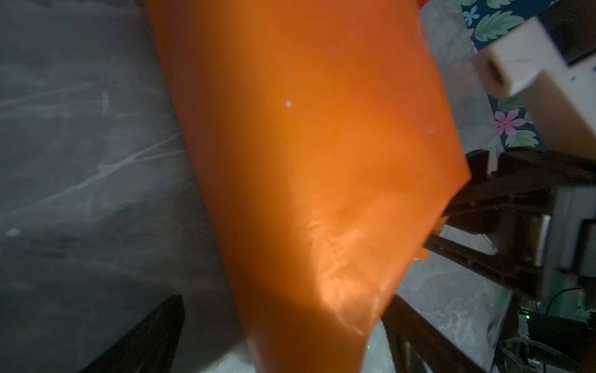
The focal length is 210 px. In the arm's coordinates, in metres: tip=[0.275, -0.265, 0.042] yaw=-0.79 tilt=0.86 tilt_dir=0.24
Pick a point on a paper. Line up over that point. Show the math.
Paper: at (306, 162)
Where the gripper would land: (252, 294)
Gap right in the image ≈ -0.021 m (measured parallel to the ground, though from here the point appears right of the landing spot)
Gap up in the image ≈ 0.047 m
Image right, in the arm's axes = (cos(yaw), sin(yaw)) = (cos(-0.79), sin(-0.79)) = (0.704, -0.710)
Image up, in the arm's axes = (-sin(yaw), cos(yaw)) = (0.710, 0.704)
Move = gap right · image right + gap up · image up = -0.021 · (0.704, -0.710) + 0.047 · (0.710, 0.704) = (0.019, 0.048) m
Goal = tip + move = (0.275, -0.265) + (0.019, 0.048) = (0.294, -0.217) m
Length of the move = √(0.019² + 0.048²) = 0.052 m
Already lined up (within 0.02 m)? 0.052 ≥ 0.02, so no
